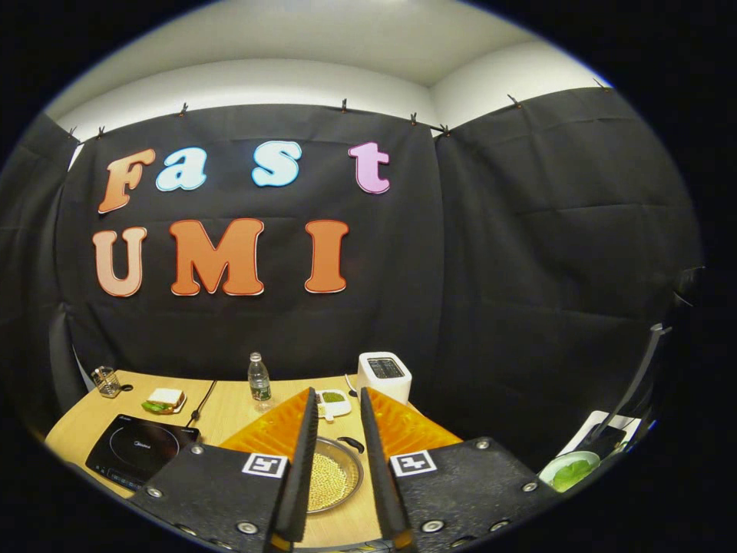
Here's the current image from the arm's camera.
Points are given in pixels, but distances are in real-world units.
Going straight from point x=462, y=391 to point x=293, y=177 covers 43.1 inches.
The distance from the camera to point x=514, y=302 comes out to 27.4 inches.
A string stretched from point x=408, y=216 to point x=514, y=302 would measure 21.3 inches.
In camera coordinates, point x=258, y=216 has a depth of 28.8 inches.
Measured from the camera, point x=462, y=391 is 32.0 inches away.
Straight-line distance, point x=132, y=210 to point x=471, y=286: 50.9 inches.
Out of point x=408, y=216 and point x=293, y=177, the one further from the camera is point x=408, y=216.
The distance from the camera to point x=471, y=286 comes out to 34.2 inches.
